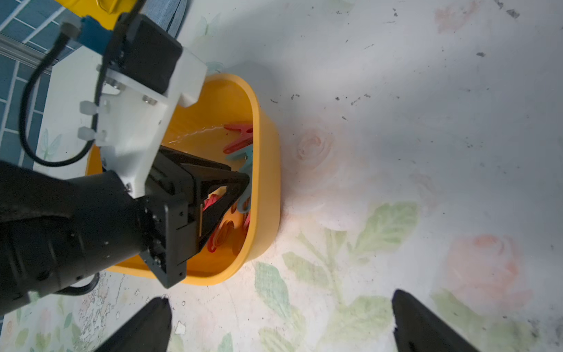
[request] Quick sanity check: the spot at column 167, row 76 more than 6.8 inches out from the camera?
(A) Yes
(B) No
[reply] B
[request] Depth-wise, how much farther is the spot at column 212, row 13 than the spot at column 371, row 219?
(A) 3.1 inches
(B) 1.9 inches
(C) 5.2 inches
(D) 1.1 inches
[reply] C
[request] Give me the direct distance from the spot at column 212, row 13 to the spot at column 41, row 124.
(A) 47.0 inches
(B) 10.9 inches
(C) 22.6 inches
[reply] C
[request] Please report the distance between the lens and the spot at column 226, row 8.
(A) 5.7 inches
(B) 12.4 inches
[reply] B
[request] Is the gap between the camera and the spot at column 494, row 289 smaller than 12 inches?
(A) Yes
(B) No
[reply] A
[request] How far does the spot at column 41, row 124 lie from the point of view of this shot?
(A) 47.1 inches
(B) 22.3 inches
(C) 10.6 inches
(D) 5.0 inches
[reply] B
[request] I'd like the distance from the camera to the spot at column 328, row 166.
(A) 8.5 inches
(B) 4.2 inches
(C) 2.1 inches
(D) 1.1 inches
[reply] A
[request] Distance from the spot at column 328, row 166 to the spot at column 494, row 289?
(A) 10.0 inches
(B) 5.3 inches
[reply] B
